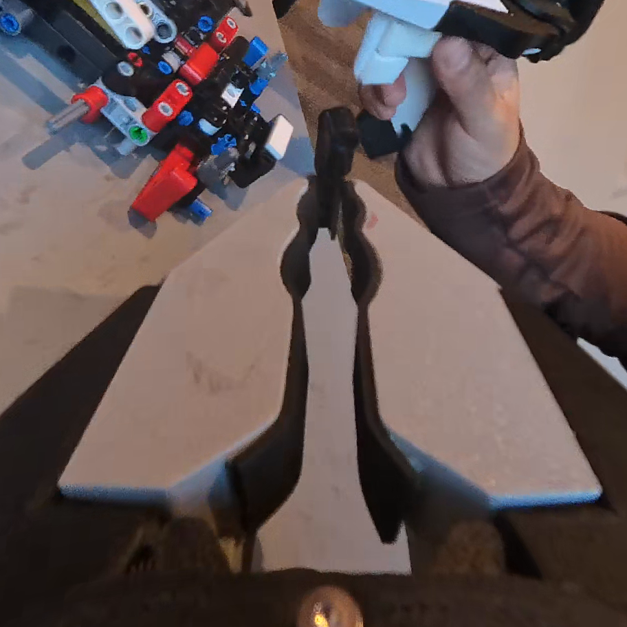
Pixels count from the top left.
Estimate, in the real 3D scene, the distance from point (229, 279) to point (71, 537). 4.6 centimeters
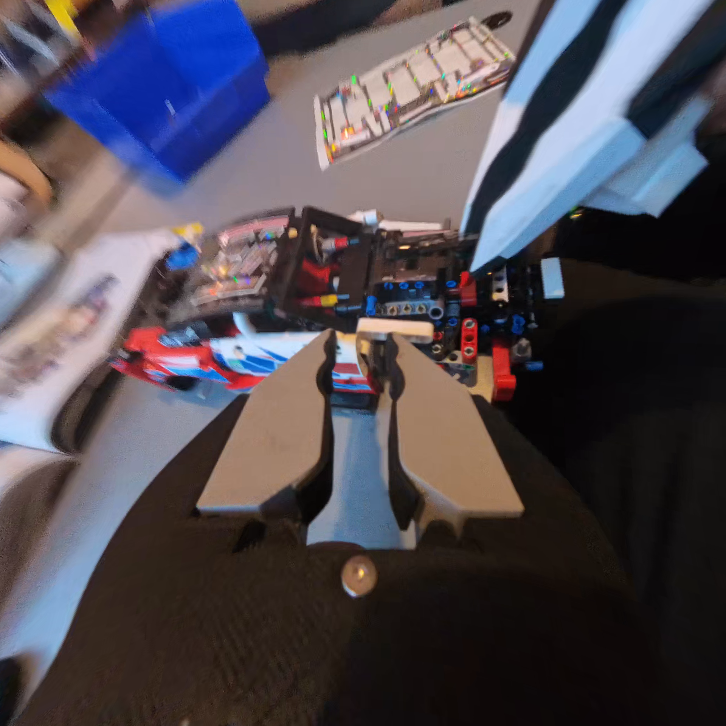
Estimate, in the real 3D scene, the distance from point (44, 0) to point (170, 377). 224.6 centimeters
